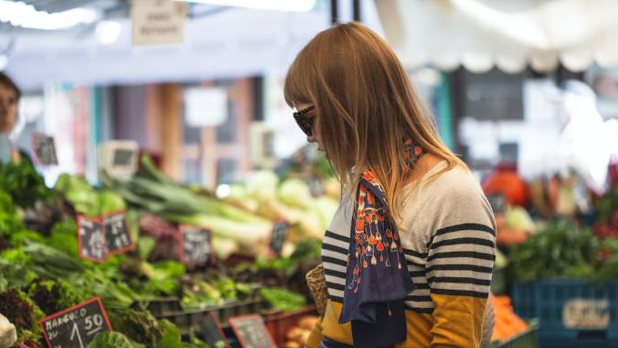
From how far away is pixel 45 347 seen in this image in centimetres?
283

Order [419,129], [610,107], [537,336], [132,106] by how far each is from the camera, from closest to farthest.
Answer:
[419,129] < [537,336] < [610,107] < [132,106]

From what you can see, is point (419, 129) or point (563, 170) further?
point (563, 170)

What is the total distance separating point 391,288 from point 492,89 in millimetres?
9409

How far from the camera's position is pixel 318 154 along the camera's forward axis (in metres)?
6.98

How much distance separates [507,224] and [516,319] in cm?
185

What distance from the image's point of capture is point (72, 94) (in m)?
13.6

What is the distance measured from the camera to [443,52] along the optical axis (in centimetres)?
592

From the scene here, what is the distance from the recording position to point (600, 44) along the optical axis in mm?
5933

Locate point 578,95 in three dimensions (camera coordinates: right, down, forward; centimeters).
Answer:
(266, -77, 878)

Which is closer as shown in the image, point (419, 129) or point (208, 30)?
point (419, 129)

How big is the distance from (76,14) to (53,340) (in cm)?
232

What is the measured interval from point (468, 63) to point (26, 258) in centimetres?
353

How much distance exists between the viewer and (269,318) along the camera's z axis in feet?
13.0

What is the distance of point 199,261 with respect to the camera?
14.7 ft

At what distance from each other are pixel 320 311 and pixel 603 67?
827 cm

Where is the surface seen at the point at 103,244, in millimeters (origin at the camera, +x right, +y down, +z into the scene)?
(-906, 313, 3895)

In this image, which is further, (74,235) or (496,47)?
(496,47)

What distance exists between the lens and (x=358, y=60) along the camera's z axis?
6.02ft

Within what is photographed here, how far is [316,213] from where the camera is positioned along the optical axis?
6.24 metres

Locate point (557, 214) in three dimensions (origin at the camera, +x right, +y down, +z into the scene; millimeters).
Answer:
(1966, 323, 7013)

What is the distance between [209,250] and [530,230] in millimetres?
3003

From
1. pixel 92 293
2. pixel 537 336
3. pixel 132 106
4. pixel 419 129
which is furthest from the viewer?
pixel 132 106
